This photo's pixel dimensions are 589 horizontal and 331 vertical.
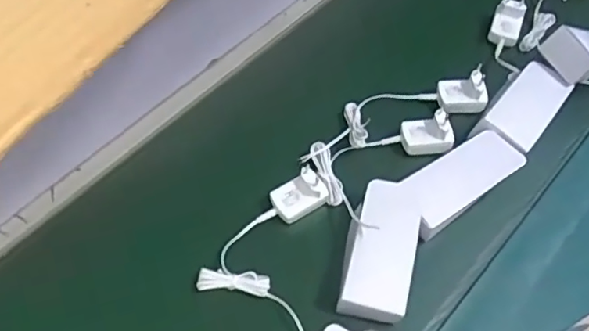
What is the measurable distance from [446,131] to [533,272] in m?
0.188

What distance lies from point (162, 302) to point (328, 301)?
0.171 metres

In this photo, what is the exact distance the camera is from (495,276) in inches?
24.63

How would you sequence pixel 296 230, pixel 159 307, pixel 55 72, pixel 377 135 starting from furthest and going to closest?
pixel 377 135 > pixel 296 230 > pixel 159 307 > pixel 55 72

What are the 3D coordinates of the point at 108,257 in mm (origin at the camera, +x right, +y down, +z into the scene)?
(-190, 94, 588)

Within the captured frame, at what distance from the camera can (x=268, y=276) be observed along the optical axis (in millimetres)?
610

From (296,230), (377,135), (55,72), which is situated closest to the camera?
(55,72)

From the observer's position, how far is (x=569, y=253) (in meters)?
0.649

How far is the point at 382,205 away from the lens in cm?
61.6

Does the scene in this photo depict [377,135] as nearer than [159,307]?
No

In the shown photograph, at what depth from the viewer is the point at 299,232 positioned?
646 millimetres

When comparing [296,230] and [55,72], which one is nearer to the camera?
[55,72]

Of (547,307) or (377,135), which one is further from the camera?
(377,135)

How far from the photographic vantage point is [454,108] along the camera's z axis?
736 mm

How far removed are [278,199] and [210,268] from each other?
0.106 metres

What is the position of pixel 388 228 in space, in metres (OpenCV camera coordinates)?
(0.099, 0.067, 0.602)

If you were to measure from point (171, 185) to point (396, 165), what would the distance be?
26.9cm

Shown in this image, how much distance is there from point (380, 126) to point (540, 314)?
281 millimetres

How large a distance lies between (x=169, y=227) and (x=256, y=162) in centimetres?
11.9

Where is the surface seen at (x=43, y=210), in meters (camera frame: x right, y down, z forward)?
(-0.287, 0.052, 0.658)

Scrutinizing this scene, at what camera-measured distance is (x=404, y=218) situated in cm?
60.9

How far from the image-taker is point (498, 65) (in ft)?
2.506

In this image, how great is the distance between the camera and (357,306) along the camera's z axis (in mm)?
563
